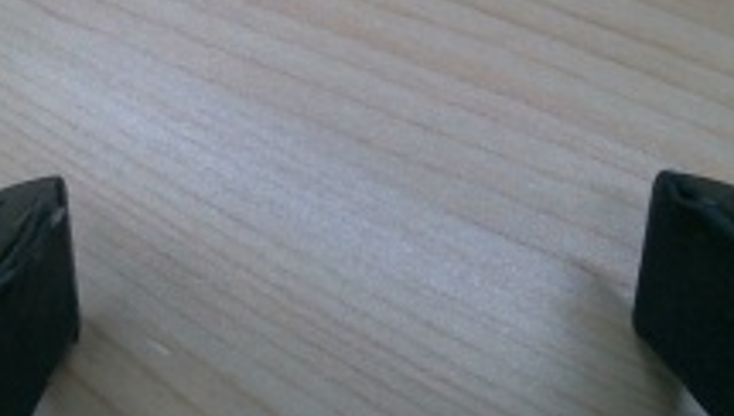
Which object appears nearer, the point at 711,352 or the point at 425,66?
the point at 711,352

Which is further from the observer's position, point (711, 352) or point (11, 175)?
point (11, 175)

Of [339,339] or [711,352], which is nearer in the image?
[711,352]

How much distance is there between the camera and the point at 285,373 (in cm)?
10.0

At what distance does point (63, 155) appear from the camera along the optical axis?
0.111m

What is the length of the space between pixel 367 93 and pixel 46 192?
0.185ft

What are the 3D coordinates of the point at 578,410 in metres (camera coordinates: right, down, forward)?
(0.027, 0.026, 0.102)

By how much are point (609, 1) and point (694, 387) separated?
0.074 metres

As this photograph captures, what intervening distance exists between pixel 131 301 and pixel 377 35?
0.197 ft

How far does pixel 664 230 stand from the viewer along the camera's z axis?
0.085 m

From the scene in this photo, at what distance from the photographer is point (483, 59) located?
126mm

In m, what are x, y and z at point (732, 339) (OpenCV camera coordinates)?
(0.034, 0.012, 0.074)

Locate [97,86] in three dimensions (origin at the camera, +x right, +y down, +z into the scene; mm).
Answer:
(-44, -20, 117)

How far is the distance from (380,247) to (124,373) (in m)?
0.040

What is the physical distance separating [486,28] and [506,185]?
30 millimetres

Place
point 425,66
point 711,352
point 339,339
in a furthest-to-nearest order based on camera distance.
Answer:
point 425,66
point 339,339
point 711,352

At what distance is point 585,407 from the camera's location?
0.102 m

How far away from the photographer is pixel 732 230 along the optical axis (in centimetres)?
7.4

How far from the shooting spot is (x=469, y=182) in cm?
11.5

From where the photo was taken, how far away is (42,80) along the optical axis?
4.60 inches

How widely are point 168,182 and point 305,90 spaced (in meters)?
0.027

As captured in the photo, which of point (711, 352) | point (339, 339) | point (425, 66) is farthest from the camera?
point (425, 66)

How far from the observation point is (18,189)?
0.082 metres
